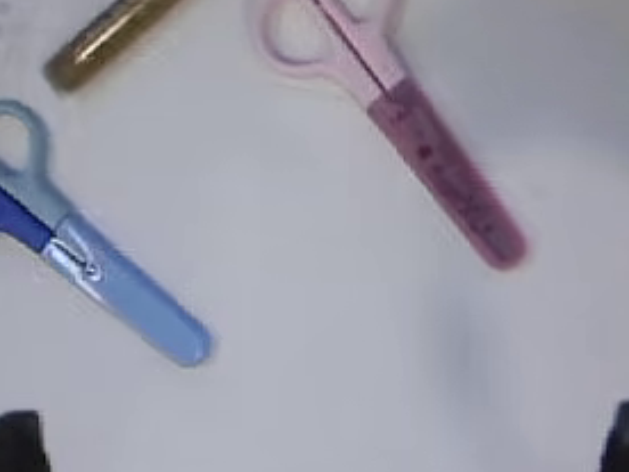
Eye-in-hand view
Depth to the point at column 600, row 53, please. about 35 cm
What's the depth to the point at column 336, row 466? about 37 cm
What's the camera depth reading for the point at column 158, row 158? about 39 cm
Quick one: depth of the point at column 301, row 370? about 37 cm
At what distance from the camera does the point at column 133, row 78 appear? about 39 cm
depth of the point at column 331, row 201 about 37 cm
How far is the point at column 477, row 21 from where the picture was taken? about 36 cm
